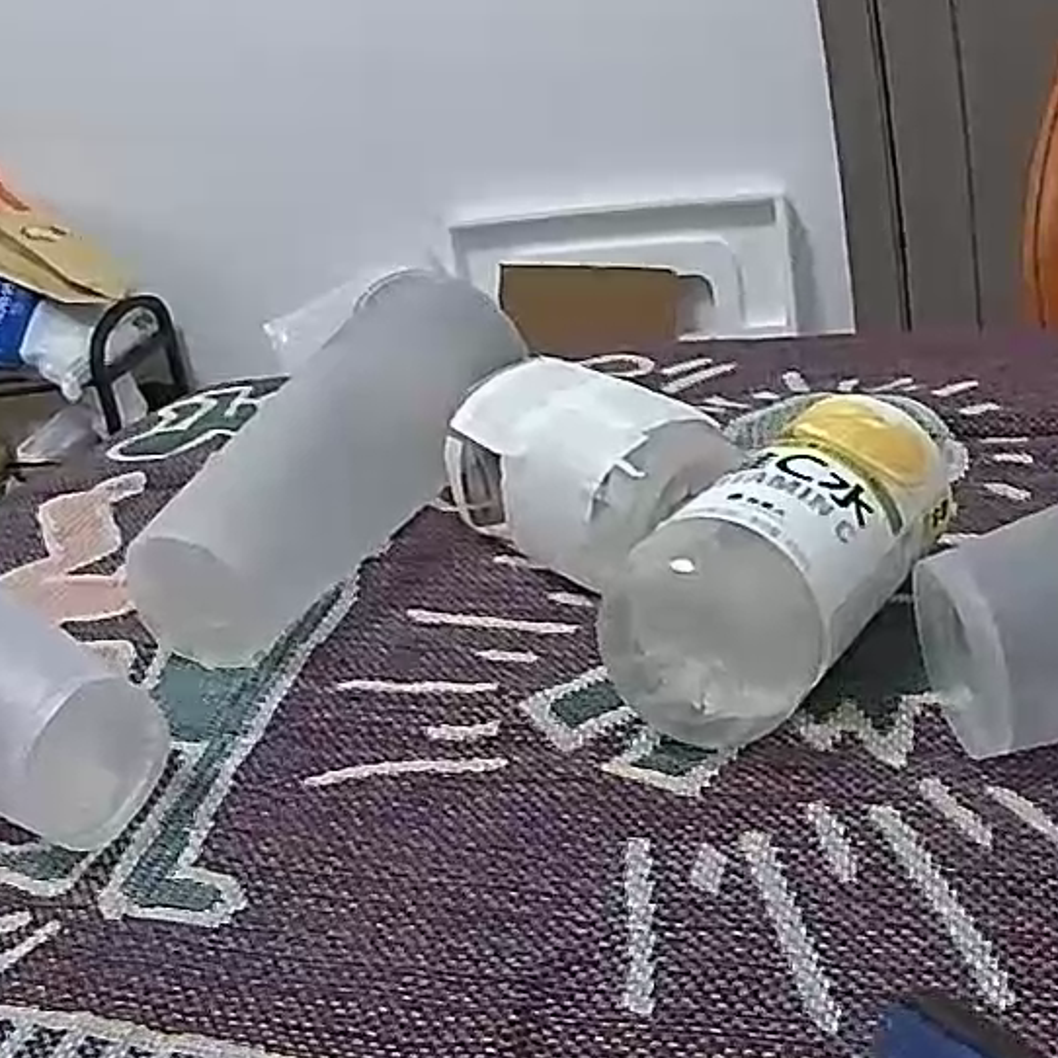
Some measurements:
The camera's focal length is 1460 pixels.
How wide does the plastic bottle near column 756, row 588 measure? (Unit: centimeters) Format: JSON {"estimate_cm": 5.8}
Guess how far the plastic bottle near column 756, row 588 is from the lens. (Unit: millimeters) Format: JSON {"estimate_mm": 376}
